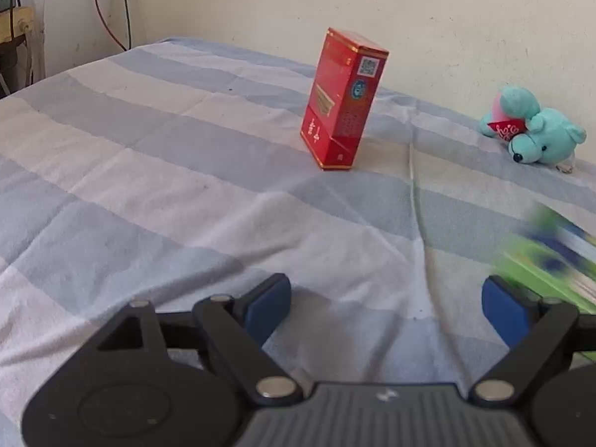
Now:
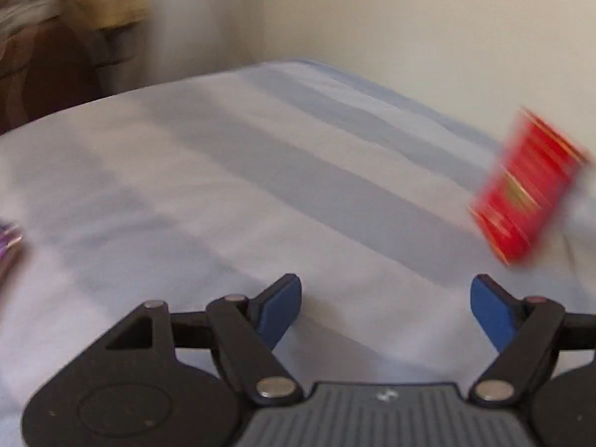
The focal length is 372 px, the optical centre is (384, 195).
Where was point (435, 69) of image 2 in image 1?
[287, 22]
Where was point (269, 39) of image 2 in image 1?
[143, 26]
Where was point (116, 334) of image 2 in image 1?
on the gripper
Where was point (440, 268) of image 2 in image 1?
[255, 177]
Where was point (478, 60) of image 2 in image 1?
[324, 6]
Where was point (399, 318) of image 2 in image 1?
[205, 218]
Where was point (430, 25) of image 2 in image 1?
out of view
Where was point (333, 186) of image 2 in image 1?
[170, 129]
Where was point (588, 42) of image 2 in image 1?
out of view
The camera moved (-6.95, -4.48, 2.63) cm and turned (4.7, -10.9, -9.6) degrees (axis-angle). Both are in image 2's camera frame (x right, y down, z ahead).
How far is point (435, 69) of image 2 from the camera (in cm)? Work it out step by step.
Match in image 1: (287, 22)
Lens distortion: too large to triangulate
Depth ≈ 45.1 cm
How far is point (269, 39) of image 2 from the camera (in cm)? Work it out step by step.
Match in image 1: (143, 26)
Lens distortion: too large to triangulate
Depth ≈ 51.5 cm
